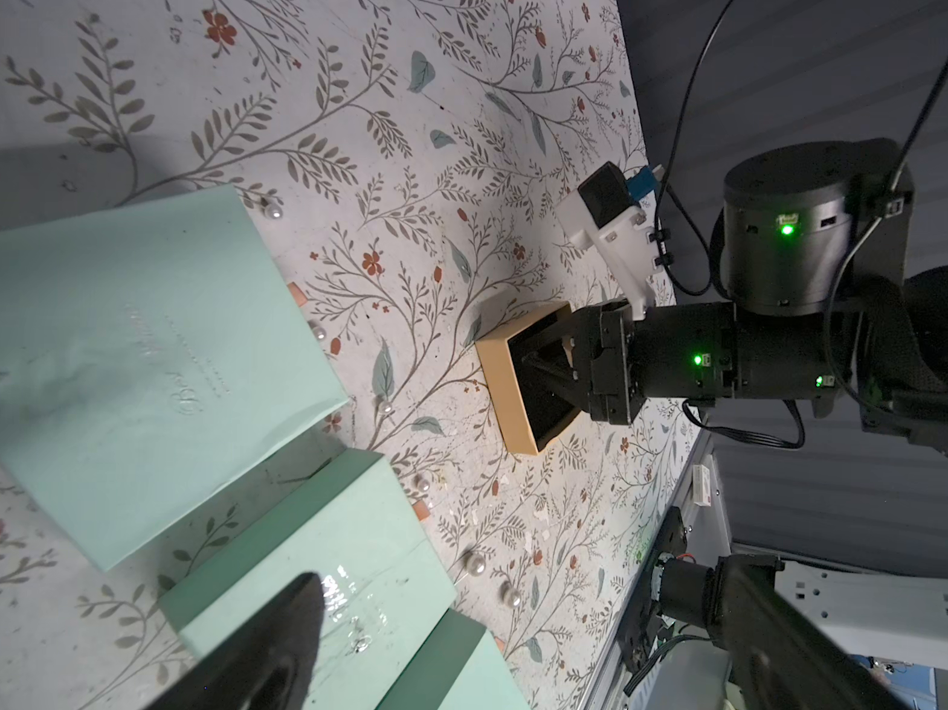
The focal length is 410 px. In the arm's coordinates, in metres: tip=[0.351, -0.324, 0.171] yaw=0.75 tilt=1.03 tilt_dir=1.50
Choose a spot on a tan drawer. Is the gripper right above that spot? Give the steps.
Tan drawer: pixel (509, 407)
Going straight down, the gripper lands at: (302, 520)
Error right in the image ≈ 0.150 m
Error up in the image ≈ 0.051 m
Image right, in the arm's axes = (cos(yaw), sin(yaw)) = (cos(0.75), sin(0.75)) = (0.732, 0.682)
Image up, in the arm's axes = (-sin(yaw), cos(yaw)) = (-0.682, 0.732)
Move = error right × image right + error up × image up = 0.150 × (0.732, 0.682) + 0.051 × (-0.682, 0.732) = (0.075, 0.140) m
Goal = tip + move = (0.351, -0.324) + (0.075, 0.140) = (0.426, -0.184) m
Length of the move = √(0.075² + 0.140²) = 0.159 m
Lined up (within 0.02 m)? 0.159 ≥ 0.02, so no
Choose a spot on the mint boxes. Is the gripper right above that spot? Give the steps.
Mint boxes: pixel (130, 349)
Going straight down, the gripper lands at: (302, 520)
Error right in the image ≈ -0.059 m
Error up in the image ≈ 0.059 m
Image right, in the arm's axes = (cos(yaw), sin(yaw)) = (cos(0.75), sin(0.75)) = (0.732, 0.682)
Image up, in the arm's axes = (-sin(yaw), cos(yaw)) = (-0.682, 0.732)
Move = error right × image right + error up × image up = -0.059 × (0.732, 0.682) + 0.059 × (-0.682, 0.732) = (-0.083, 0.003) m
Goal = tip + move = (0.351, -0.324) + (-0.083, 0.003) = (0.268, -0.321) m
Length of the move = √((-0.083)² + 0.003²) = 0.083 m
Lined up (within 0.02 m)? 0.083 ≥ 0.02, so no
